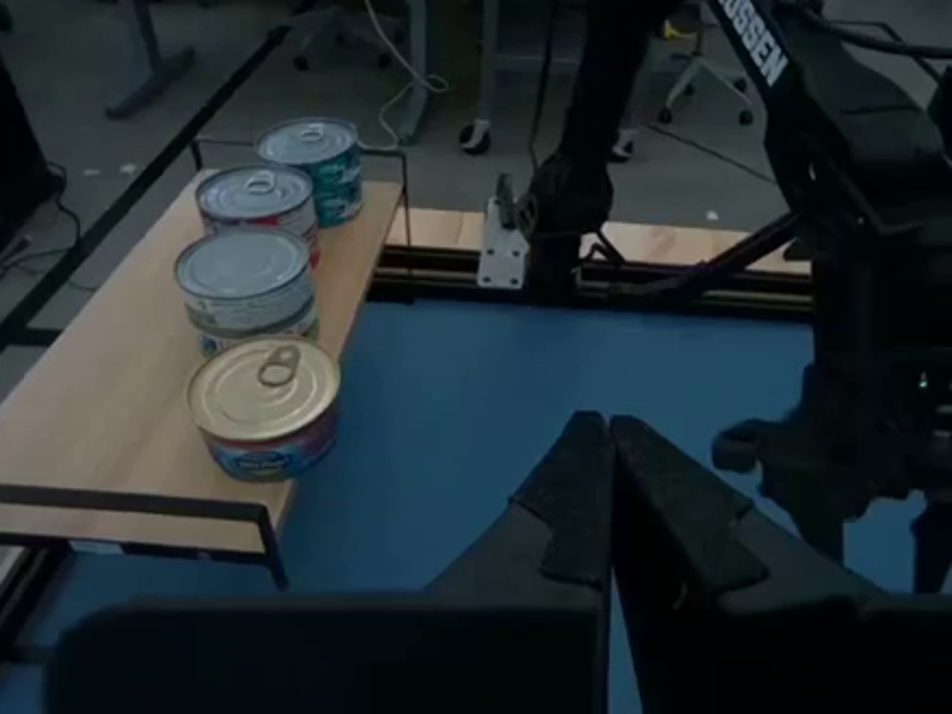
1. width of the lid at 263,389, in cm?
Approx. 8.5 cm.
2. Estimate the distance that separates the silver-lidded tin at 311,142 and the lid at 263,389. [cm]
Approx. 27.0 cm.
